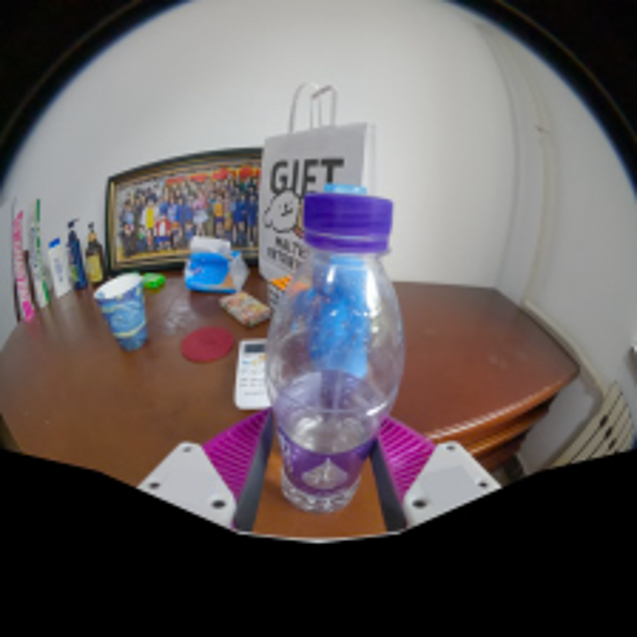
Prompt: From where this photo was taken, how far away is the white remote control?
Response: 26.3 cm.

